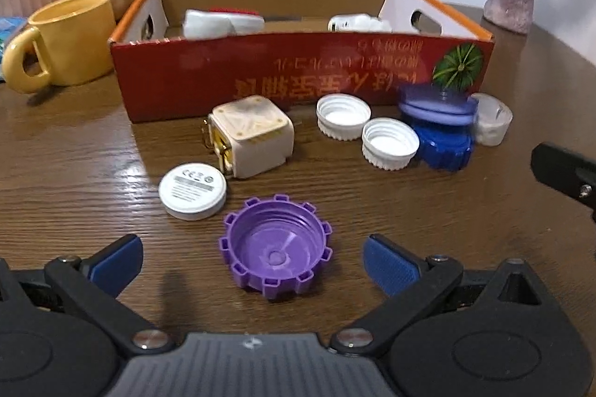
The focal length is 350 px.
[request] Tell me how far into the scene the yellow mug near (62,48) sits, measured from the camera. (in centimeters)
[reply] 30.1 cm
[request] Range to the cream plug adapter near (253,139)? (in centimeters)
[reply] 20.7 cm
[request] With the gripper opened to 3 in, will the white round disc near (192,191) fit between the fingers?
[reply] yes
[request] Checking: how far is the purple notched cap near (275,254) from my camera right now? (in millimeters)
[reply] 164 mm
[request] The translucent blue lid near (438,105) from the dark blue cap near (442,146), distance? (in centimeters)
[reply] 3.4 cm
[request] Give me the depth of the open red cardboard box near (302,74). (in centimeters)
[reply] 25.8 cm
